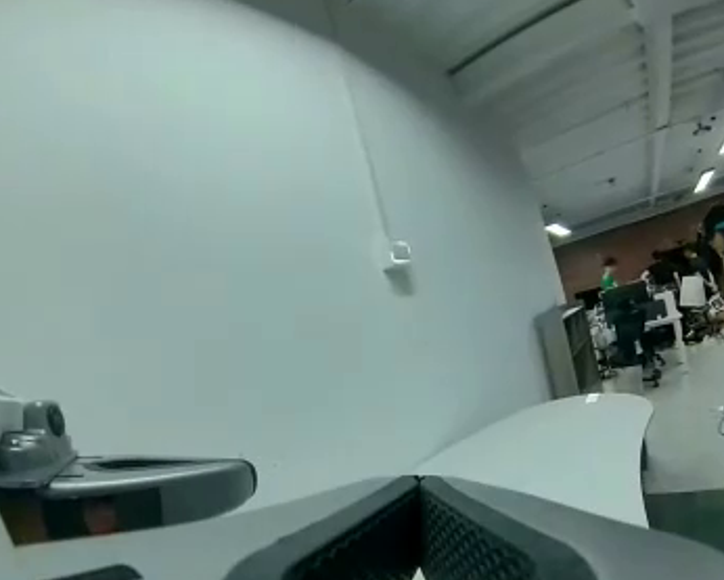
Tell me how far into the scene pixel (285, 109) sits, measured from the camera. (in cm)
80.1
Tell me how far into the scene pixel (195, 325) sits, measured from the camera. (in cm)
54.0
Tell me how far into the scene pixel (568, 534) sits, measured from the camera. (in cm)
5.1
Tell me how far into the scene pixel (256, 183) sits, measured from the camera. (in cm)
69.5
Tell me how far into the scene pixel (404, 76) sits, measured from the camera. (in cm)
130.8
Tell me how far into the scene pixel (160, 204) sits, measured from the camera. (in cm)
55.1
